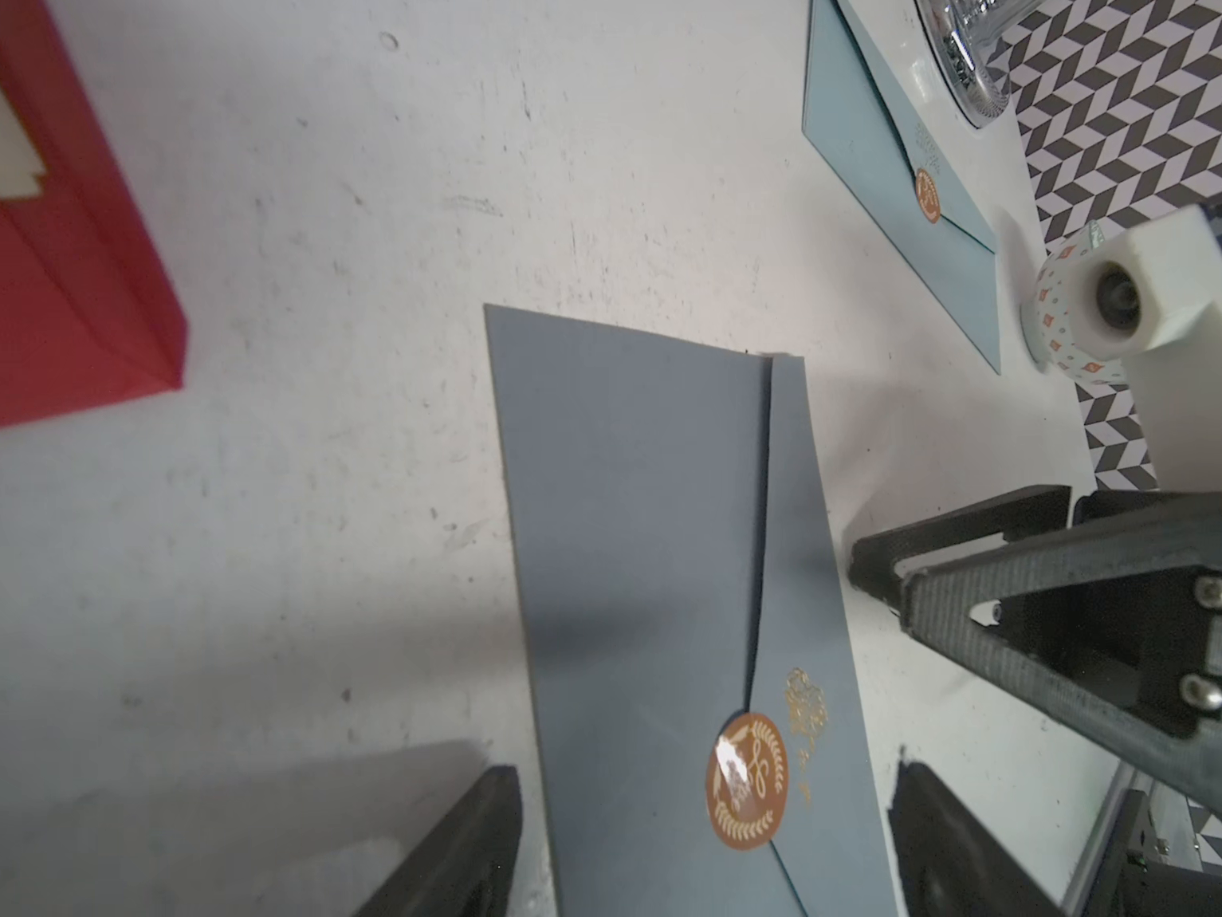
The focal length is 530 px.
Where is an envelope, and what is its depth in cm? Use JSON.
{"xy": [865, 127], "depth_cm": 27.8}
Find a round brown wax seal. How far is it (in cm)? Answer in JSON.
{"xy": [748, 762], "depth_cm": 14.3}
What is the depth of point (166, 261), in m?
0.081
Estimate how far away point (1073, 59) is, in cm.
58.2
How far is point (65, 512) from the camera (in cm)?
7.0
